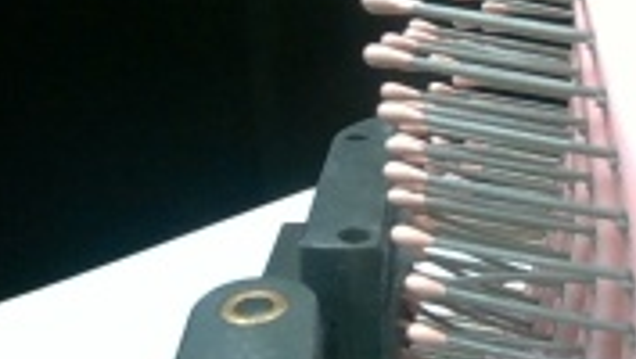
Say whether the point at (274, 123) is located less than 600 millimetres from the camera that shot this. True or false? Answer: False.
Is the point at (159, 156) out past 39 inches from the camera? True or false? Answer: True.
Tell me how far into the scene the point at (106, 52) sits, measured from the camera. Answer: The camera is 127.8 centimetres from the point at (106, 52).
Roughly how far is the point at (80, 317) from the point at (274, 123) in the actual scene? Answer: I get 97.3 centimetres.
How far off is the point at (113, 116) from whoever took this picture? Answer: Approximately 131.2 centimetres.
